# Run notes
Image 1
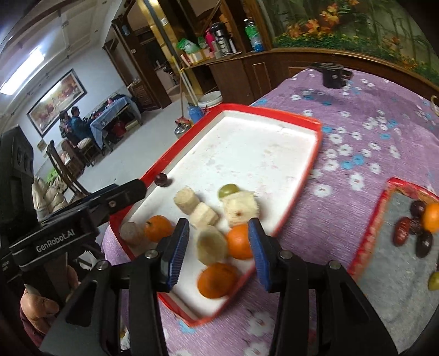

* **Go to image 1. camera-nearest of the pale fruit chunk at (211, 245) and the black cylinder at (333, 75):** the pale fruit chunk
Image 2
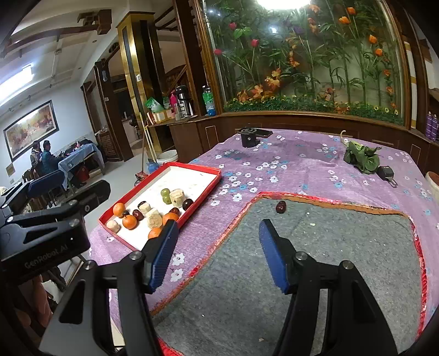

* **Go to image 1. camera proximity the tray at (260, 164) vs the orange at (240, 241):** the orange
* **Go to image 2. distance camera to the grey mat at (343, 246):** 20 centimeters
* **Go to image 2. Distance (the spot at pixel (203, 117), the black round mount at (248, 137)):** 114 centimeters
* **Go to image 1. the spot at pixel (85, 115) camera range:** 324 centimeters
